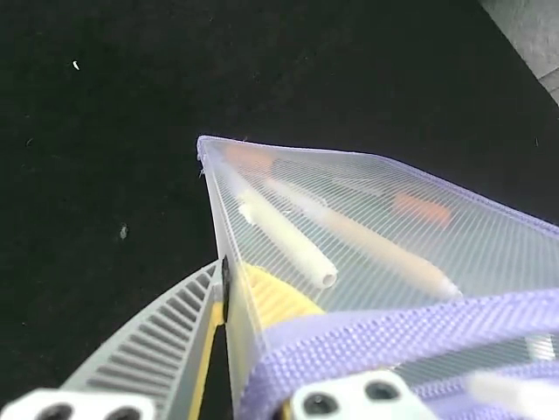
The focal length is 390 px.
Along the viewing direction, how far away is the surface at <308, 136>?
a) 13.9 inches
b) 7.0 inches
a)
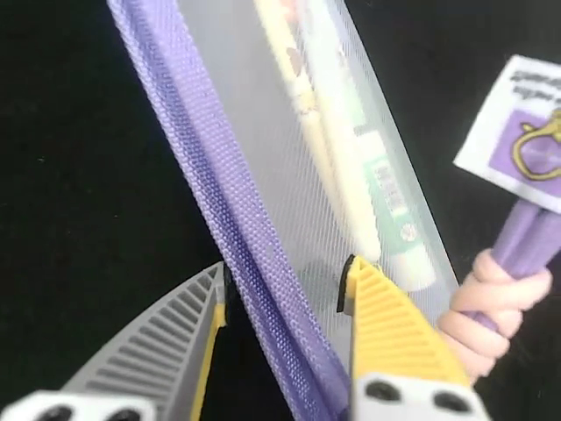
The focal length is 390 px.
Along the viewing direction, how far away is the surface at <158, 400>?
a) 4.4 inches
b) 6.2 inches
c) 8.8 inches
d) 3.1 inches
d)
